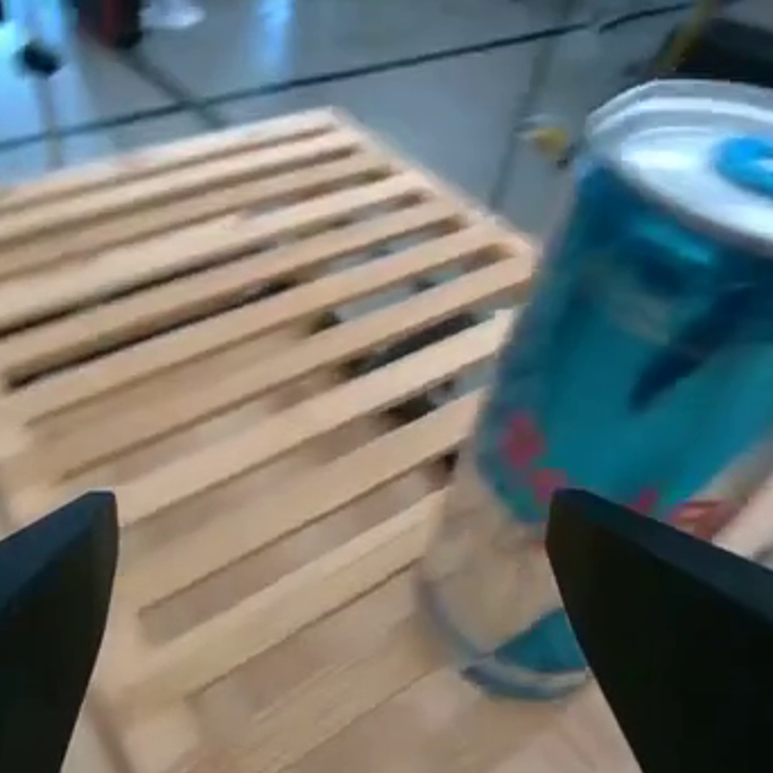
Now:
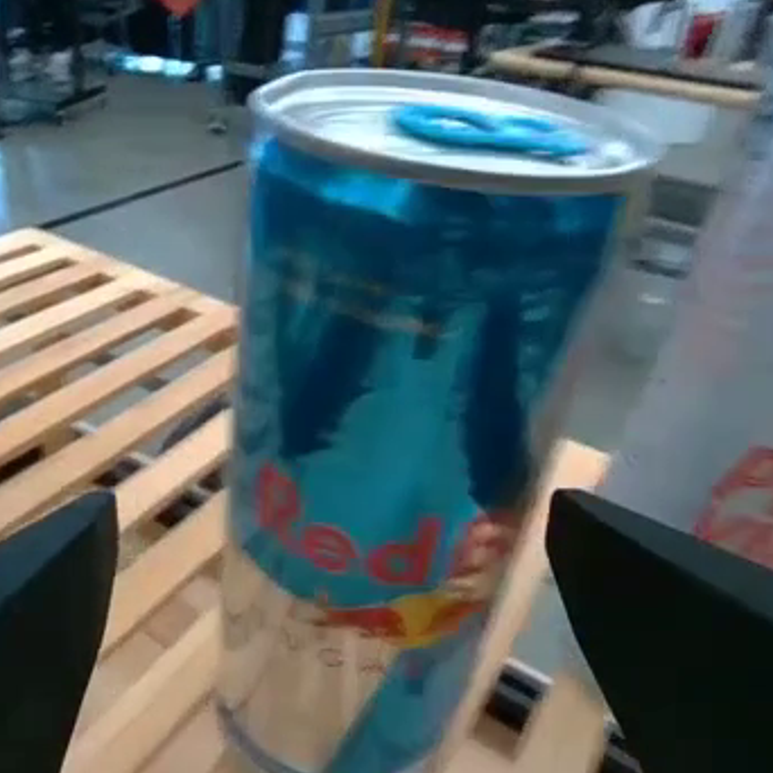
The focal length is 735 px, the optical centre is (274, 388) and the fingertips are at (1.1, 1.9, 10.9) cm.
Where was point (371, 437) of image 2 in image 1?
[620, 416]
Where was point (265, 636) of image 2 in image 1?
[477, 536]
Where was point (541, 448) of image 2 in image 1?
out of view
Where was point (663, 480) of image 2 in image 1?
out of view
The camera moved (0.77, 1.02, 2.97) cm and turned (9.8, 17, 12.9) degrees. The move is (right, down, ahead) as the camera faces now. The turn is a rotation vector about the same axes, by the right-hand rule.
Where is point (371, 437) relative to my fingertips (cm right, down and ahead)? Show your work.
Match in image 1: (620, 416)
Lens distortion: small
With the camera's turn undone = (620, 416) rotated by (-9.8, -17, -12.9) degrees = (395, 486)
Disparity in y = 486 - 437 = 49 px
Pixels from centre = 486 - 388 = 98 px
Depth = (focal length × move down - pixels from centre × move ahead) / disparity = (735 × 1.02 - 98 × 2.97) / 49 = (749.7 - 291.06) / 49 = 458.64 / 49 = 9.4 cm
Right of the camera = (x - centre x) × depth / focal length = (371 - 274) × 9.4 / 735 = 1.2 cm
Down from the camera = (y - centre y) × depth / focal length = (437 - 388) × 9.4 / 735 = 0.6 cm
Offset = (right, down, depth) - fingertips = (1.2, 0.6, 9.4) - (1.1, 1.9, 10.9) = (0.1, -1.3, -1.5) cm
Between the fingers? maybe
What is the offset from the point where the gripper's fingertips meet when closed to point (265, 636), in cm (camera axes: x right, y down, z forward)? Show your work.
Match in image 1: (477, 536)
Lens distortion: small
With the camera's turn undone = (477, 536) rotated by (-9.8, -17, -12.9) degrees = (301, 637)
Disparity in x = 301 - 265 = 36 px
Pixels from centre = 301 - 274 = 27 px
Depth = (focal length × move right - pixels from centre × move ahead) / disparity = (735 × 0.77 - 27 × 2.97) / 36 = (565.95 - 80.19) / 36 = 485.76 / 36 = 13.5 cm
Right of the camera = (x - centre x) × depth / focal length = (265 - 274) × 13.5 / 735 = -0.2 cm
Down from the camera = (y - centre y) × depth / focal length = (636 - 388) × 13.5 / 735 = 4.6 cm
Offset = (right, down, depth) - fingertips = (-0.2, 4.6, 13.5) - (1.1, 1.9, 10.9) = (-1.3, 2.7, 2.6) cm
Between the fingers? no
